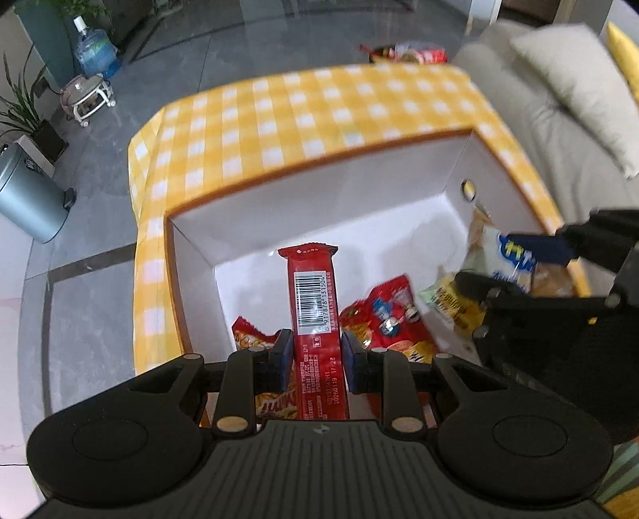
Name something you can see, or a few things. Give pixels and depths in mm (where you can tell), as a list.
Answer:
- open white box [399, 192]: 310 mm
- long red bar [314, 296]: 146 mm
- yellow-green packet [447, 303]

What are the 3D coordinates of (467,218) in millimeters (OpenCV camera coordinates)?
(169, -57, 313)

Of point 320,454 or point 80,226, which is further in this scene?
point 80,226

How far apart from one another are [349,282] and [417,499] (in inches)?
10.61

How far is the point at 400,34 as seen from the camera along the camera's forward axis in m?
1.313

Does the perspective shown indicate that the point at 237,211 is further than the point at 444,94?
No

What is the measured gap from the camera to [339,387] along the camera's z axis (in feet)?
0.438

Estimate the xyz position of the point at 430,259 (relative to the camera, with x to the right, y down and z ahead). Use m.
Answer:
(0.119, -0.009, 0.312)

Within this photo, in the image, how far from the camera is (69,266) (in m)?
0.795

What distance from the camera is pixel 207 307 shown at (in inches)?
10.00

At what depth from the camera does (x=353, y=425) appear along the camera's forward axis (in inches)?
2.40

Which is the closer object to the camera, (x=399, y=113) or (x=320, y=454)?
(x=320, y=454)

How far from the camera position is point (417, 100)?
419 millimetres

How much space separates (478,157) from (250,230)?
0.238 metres

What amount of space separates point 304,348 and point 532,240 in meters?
0.149

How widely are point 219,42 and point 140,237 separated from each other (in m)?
1.706

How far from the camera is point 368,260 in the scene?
1.033 feet

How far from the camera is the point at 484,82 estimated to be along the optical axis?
0.562 m
